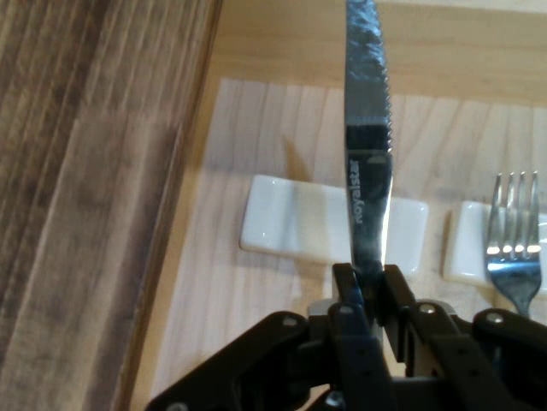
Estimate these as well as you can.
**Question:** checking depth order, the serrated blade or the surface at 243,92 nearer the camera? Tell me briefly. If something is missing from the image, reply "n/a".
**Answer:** The closer one is the serrated blade.

